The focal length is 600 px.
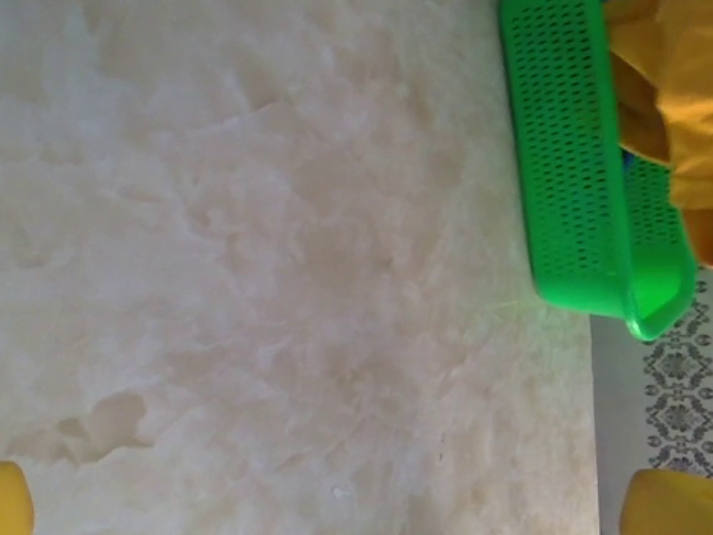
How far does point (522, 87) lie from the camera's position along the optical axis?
0.557 m

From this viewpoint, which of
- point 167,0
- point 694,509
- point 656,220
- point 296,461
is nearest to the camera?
point 694,509

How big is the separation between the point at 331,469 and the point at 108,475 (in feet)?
0.474

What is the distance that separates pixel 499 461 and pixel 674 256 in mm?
346

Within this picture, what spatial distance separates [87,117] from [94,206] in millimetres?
39

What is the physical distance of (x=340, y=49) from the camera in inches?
15.42

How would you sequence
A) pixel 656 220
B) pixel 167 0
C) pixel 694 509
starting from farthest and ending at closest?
pixel 656 220
pixel 167 0
pixel 694 509

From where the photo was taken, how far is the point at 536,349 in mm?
584

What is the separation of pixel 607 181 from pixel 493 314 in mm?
143

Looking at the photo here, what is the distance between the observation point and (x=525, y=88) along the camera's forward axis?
21.79 inches

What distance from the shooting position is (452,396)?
0.464 meters

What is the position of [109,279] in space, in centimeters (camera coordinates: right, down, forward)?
(-10.9, 0.5, 25.7)

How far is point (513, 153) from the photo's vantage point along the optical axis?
0.578 meters

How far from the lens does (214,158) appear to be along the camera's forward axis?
1.004 ft

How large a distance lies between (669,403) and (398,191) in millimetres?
484

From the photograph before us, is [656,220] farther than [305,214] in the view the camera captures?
Yes

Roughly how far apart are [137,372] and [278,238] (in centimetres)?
11.1

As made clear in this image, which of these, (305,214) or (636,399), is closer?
(305,214)

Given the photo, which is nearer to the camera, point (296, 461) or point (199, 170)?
point (199, 170)

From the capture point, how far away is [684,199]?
0.431 meters

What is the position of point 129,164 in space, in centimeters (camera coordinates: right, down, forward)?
(-10.4, -4.7, 26.9)

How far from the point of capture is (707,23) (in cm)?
36.6

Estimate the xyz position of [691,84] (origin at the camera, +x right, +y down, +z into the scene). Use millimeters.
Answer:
(203, -112, 375)
